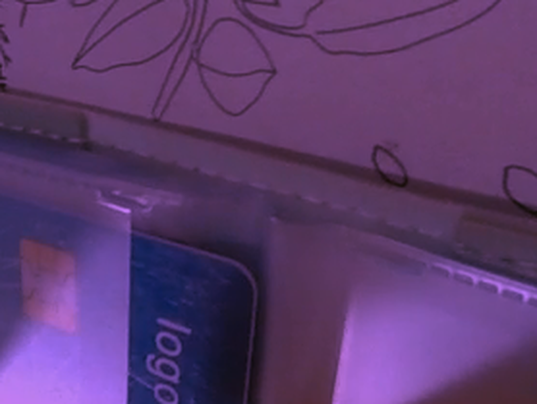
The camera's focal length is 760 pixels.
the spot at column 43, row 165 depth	9 cm
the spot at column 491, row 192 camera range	7 cm
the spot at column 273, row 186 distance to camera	8 cm
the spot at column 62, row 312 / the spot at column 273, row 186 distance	3 cm
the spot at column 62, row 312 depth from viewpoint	9 cm
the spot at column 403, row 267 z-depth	7 cm
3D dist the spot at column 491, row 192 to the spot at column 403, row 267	1 cm
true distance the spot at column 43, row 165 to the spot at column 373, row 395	5 cm
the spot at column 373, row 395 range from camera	8 cm
